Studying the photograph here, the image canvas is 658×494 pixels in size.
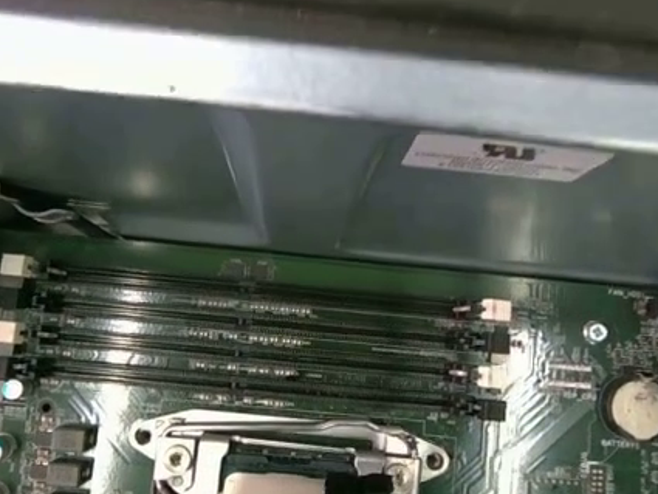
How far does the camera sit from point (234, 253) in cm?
20.3

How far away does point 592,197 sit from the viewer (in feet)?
0.390

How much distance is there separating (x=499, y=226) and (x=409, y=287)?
60 mm

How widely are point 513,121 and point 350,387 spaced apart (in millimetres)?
151

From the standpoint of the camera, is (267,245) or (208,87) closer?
(208,87)

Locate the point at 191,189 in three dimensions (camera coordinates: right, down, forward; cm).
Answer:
(-3.4, -1.4, 15.2)

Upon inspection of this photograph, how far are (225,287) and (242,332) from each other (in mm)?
16

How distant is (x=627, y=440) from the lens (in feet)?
0.665

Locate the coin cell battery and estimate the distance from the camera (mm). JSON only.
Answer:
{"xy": [634, 406], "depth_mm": 199}

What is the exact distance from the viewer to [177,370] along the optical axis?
0.640ft

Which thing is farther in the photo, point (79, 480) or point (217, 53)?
point (79, 480)

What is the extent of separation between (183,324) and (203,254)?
0.077ft

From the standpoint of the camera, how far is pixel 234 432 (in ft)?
0.629

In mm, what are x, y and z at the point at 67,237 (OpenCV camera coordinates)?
(-86, -3, 199)

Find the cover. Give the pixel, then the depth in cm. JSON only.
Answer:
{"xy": [177, 468], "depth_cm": 18.6}

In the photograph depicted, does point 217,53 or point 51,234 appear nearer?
point 217,53

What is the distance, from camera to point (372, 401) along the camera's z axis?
19.8 cm

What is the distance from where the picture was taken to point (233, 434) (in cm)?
19.1

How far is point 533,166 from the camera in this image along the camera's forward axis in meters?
0.102
